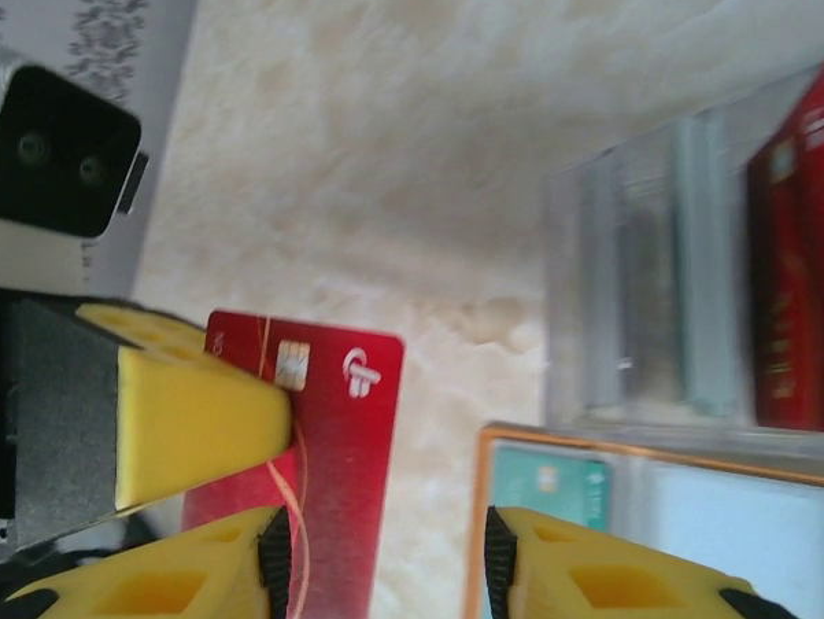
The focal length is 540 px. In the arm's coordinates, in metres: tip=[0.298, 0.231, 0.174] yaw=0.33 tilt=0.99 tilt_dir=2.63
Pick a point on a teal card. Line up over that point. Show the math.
Teal card: pixel (550, 489)
Where the gripper would land: (686, 486)
Gap right in the picture: about -0.053 m
Gap up in the picture: about -0.002 m
Picture right, in the arm's axes = (cos(yaw), sin(yaw)) = (cos(0.33), sin(0.33)) = (0.946, 0.324)
Picture up, in the arm's axes = (-sin(yaw), cos(yaw)) = (-0.324, 0.946)
Move = gap right * picture right + gap up * picture up = -0.053 * (0.946, 0.324) + (-0.002) * (-0.324, 0.946) = (-0.049, -0.019) m
Goal = tip + move = (0.298, 0.231) + (-0.049, -0.019) = (0.249, 0.212) m
Length of the move = sqrt((-0.049)^2 + (-0.019)^2) = 0.053 m
Already lined up (within 0.02 m)? 0.053 >= 0.02, so no
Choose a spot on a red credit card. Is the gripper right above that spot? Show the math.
Red credit card: pixel (317, 434)
Where the gripper would land: (686, 486)
Gap right in the picture: about -0.036 m
Gap up in the picture: about 0.019 m
Picture right, in the arm's axes = (cos(yaw), sin(yaw)) = (cos(0.33), sin(0.33)) = (0.946, 0.324)
Picture up, in the arm's axes = (-sin(yaw), cos(yaw)) = (-0.324, 0.946)
Move = gap right * picture right + gap up * picture up = -0.036 * (0.946, 0.324) + 0.019 * (-0.324, 0.946) = (-0.040, 0.006) m
Goal = tip + move = (0.298, 0.231) + (-0.040, 0.006) = (0.258, 0.237) m
Length of the move = sqrt((-0.040)^2 + 0.006^2) = 0.040 m
Lined up (within 0.02 m)? 0.040 >= 0.02, so no
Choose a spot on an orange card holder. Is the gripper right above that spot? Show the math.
Orange card holder: pixel (551, 439)
Where the gripper would land: (686, 486)
Gap right in the picture: about -0.055 m
Gap up in the picture: about 0.020 m
Picture right, in the arm's axes = (cos(yaw), sin(yaw)) = (cos(0.33), sin(0.33)) = (0.946, 0.324)
Picture up, in the arm's axes = (-sin(yaw), cos(yaw)) = (-0.324, 0.946)
Move = gap right * picture right + gap up * picture up = -0.055 * (0.946, 0.324) + 0.020 * (-0.324, 0.946) = (-0.059, 0.001) m
Goal = tip + move = (0.298, 0.231) + (-0.059, 0.001) = (0.239, 0.232) m
Length of the move = sqrt((-0.059)^2 + 0.001^2) = 0.059 m
Lined up (within 0.02 m)? 0.059 >= 0.02, so no
